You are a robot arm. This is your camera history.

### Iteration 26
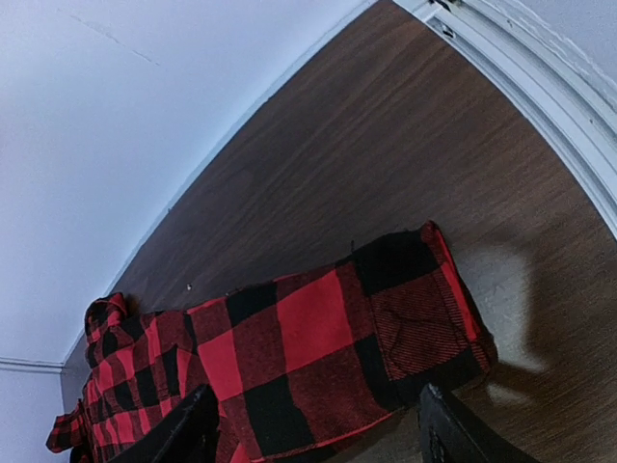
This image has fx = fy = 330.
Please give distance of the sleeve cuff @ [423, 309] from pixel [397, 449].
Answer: 2.9 inches
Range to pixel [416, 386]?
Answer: 4.7 inches
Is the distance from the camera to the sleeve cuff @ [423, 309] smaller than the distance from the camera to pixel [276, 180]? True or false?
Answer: true
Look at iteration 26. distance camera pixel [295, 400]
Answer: 5.5 inches

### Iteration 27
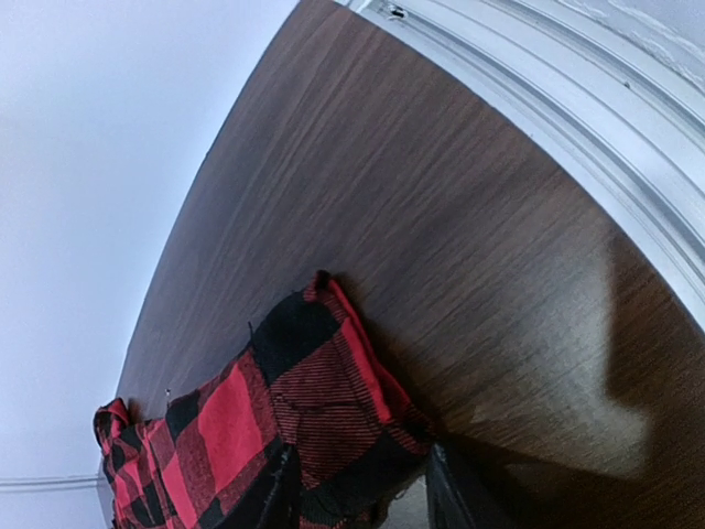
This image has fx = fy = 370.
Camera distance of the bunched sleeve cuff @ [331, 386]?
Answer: 4.3 inches
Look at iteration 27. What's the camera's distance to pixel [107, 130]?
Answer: 8.2 inches

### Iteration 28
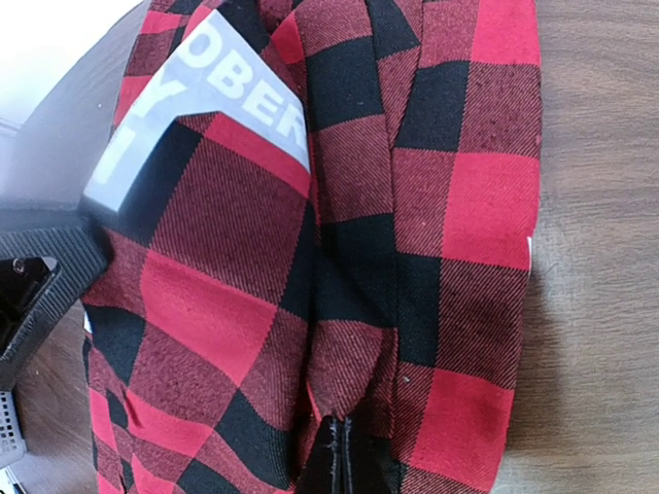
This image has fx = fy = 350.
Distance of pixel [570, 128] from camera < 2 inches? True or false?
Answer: false
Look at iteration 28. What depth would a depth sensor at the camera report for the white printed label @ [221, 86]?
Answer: 3.8 inches
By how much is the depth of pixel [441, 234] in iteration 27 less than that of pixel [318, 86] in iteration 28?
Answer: 1.3 inches
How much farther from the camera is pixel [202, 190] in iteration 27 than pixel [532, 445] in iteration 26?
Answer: 5.1 inches
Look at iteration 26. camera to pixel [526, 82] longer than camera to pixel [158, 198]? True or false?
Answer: false
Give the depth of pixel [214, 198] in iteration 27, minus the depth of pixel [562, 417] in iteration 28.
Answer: 4.5 inches
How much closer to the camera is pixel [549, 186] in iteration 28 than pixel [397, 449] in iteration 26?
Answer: 0.9 inches
